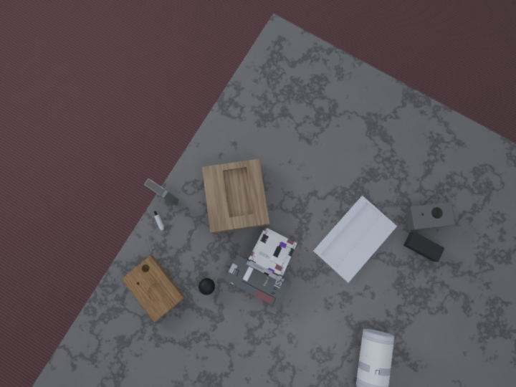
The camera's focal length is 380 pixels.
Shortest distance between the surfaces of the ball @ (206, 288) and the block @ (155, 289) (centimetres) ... 3.6
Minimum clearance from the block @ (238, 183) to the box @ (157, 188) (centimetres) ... 6.5
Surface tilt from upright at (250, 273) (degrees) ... 90
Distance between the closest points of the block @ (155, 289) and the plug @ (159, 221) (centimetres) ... 5.8
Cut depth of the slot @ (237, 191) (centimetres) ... 1.0
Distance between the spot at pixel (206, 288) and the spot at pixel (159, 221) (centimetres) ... 18.2
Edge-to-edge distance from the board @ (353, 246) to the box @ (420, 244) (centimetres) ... 3.2
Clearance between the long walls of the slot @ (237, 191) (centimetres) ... 5.3
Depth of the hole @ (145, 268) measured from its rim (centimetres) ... 1.3
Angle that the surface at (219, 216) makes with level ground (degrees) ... 0
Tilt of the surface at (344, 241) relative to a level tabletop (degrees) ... 0
